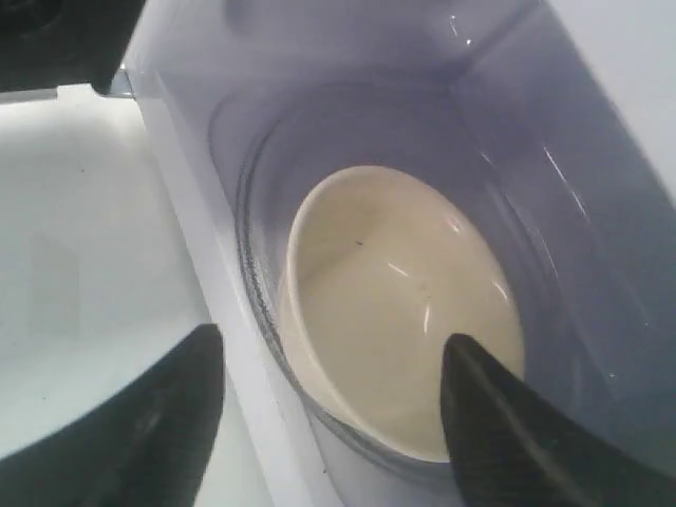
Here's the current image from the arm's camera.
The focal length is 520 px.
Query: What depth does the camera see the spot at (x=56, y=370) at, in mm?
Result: 248 millimeters, roughly.
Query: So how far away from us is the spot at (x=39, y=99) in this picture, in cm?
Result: The depth is 30.3 centimeters.
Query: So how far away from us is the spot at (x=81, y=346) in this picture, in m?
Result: Around 0.258 meters.
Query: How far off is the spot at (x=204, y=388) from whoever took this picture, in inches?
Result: Its depth is about 4.0 inches.
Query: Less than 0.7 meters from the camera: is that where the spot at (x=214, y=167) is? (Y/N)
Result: Y.
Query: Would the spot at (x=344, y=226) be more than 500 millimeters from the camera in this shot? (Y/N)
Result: N.
